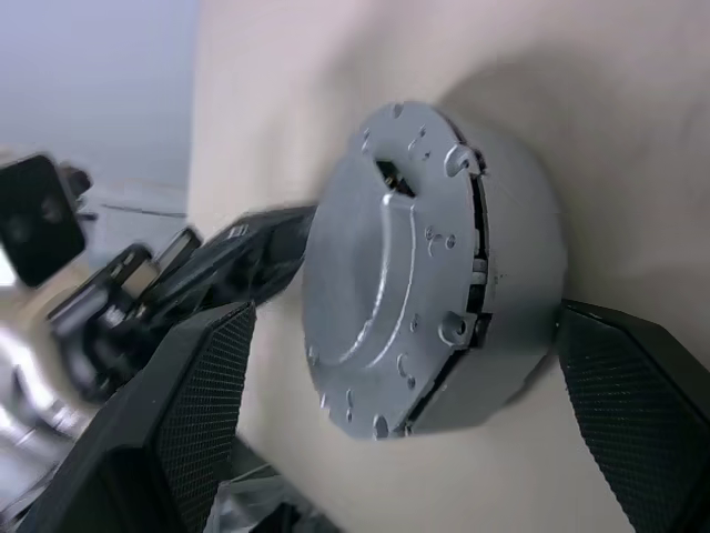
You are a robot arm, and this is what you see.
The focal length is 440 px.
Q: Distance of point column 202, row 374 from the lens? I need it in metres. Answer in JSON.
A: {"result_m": 0.068}
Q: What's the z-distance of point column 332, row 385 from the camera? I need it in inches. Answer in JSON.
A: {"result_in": 4.6}
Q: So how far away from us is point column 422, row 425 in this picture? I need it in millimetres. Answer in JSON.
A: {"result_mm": 93}
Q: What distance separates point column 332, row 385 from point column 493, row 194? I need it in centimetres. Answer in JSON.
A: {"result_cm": 6.5}
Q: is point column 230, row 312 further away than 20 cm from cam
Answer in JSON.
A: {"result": false}
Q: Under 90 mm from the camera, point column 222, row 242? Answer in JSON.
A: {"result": false}
